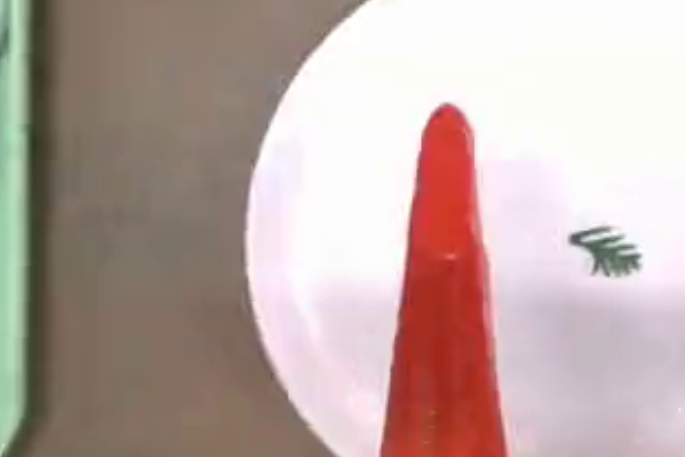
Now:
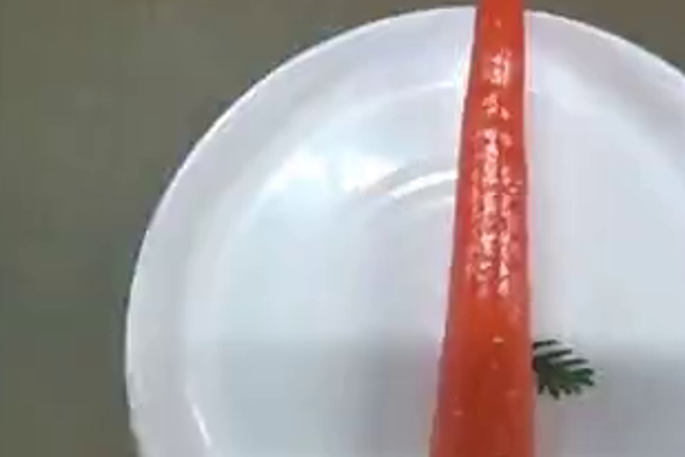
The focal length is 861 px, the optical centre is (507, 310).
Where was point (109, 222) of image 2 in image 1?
[220, 148]
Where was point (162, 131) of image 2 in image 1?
[261, 66]
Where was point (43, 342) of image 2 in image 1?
[168, 254]
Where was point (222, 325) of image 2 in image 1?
[324, 232]
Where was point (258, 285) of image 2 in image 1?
[352, 197]
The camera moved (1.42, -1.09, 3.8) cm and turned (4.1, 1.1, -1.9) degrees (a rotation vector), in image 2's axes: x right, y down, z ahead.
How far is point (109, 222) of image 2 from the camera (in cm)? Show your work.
Match in image 1: (220, 148)
Lens distortion: small
Corrected for the turn = (220, 148) rotated by (-4.1, -1.1, 1.9) degrees = (209, 201)
Shift in x = 209 − 109 = 100 px
Pixels from centre = 209 − 507 = -298 px
Depth = (focal length × move right − pixels from centre × move ahead) / shift = (861 × 1.42 − (-298) × 3.8) / 100 = (1222.62 − (-1132.4)) / 100 = 2355.02 / 100 = 23.6 cm
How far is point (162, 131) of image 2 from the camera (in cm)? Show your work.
Match in image 1: (261, 66)
Lens distortion: small
Corrected for the turn = (261, 66) rotated by (-4.1, -1.1, 1.9) degrees = (255, 122)
Shift in x = 255 − 162 = 93 px
Pixels from centre = 255 − 507 = -252 px
Depth = (focal length × move right − pixels from centre × move ahead) / shift = (861 × 1.42 − (-252) × 3.8) / 93 = (1222.62 − (-957.6)) / 93 = 2180.22 / 93 = 23.4 cm
